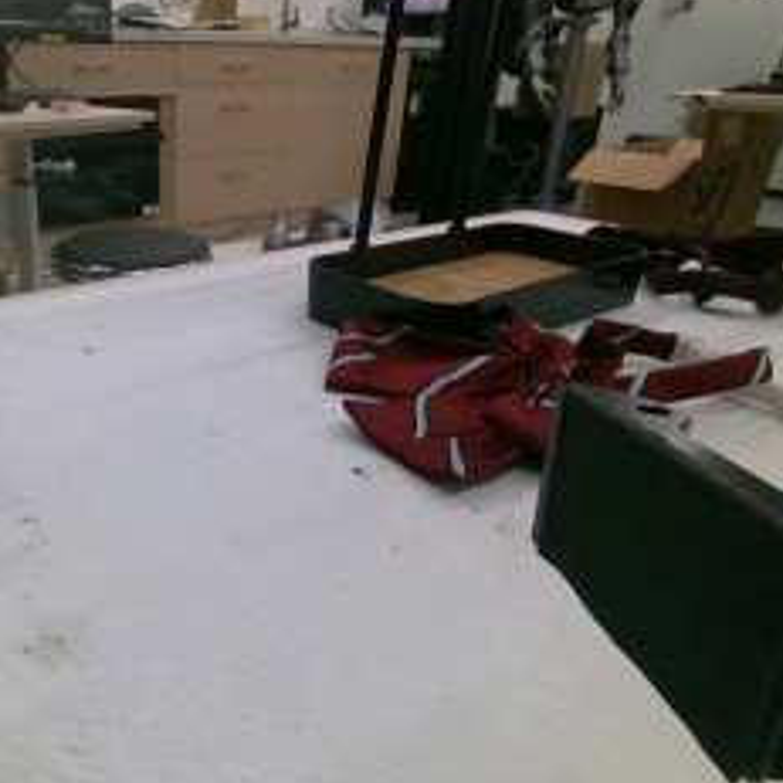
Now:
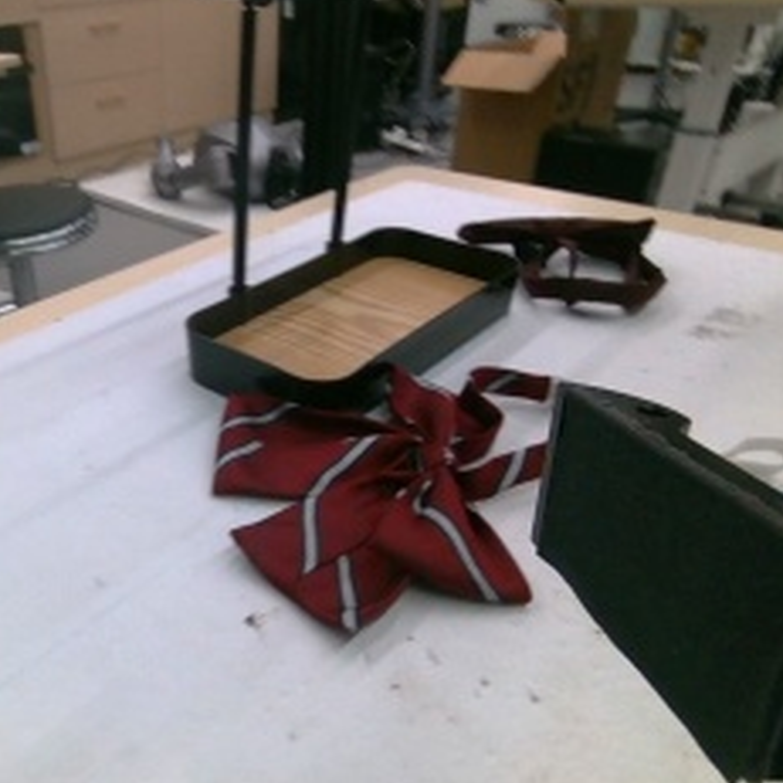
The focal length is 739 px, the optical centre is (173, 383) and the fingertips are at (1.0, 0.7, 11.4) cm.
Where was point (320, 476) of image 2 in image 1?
[432, 381]
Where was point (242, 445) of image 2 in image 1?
[357, 353]
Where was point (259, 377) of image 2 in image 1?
[375, 312]
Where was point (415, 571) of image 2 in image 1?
[528, 444]
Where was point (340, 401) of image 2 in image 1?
[456, 332]
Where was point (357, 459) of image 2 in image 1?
[470, 372]
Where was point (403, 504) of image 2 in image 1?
[518, 401]
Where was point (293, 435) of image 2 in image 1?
[406, 356]
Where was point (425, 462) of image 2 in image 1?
[541, 375]
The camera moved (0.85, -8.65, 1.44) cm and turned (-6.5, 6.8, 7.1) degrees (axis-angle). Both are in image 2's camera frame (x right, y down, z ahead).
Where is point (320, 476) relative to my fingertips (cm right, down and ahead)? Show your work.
In image 1: (432, 381)
Lens distortion: small
Corrected for the turn = (432, 381) rotated by (6.5, -6.8, -7.1) degrees = (332, 272)
Disparity in y = 272 − 476 = -204 px
Pixels from centre = 272 − 383 = -111 px
Depth = (focal length × move down − pixels from centre × move ahead) ÷ disparity = (739 × (-8.65) − (-111) × 1.44) ÷ (-204) = (-6392.35 − (-159.84)) ÷ (-204) = -6232.51 ÷ (-204) = 30.6 cm
Right of the camera = (x − centre x) × depth ÷ focal length = (320 − 173) × 30.6 ÷ 739 = 6.1 cm
Down from the camera = (y − centre y) × depth ÷ focal length = (476 − 383) × 30.6 ÷ 739 = 3.9 cm
Offset = (right, down, depth) − fingertips = (6.1, 3.9, 30.6) − (1.0, 0.7, 11.4) = (5.1, 3.2, 19.2) cm
Between the fingers? no
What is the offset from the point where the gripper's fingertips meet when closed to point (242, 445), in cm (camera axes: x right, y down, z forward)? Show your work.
In image 1: (357, 353)
Lens distortion: small
Corrected for the turn = (357, 353) rotated by (6.5, -6.8, -7.1) degrees = (258, 253)
Disparity in y = 253 − 445 = -192 px
Pixels from centre = 253 − 383 = -130 px
Depth = (focal length × move down − pixels from centre × move ahead) ÷ disparity = (739 × (-8.65) − (-130) × 1.44) ÷ (-192) = (-6392.35 − (-187.2)) ÷ (-192) = -6205.15 ÷ (-192) = 32.3 cm
Right of the camera = (x − centre x) × depth ÷ focal length = (242 − 173) × 32.3 ÷ 739 = 3.0 cm
Down from the camera = (y − centre y) × depth ÷ focal length = (445 − 383) × 32.3 ÷ 739 = 2.7 cm
Offset = (right, down, depth) − fingertips = (3.0, 2.7, 32.3) − (1.0, 0.7, 11.4) = (2.0, 2.0, 20.9) cm
Between the fingers? no
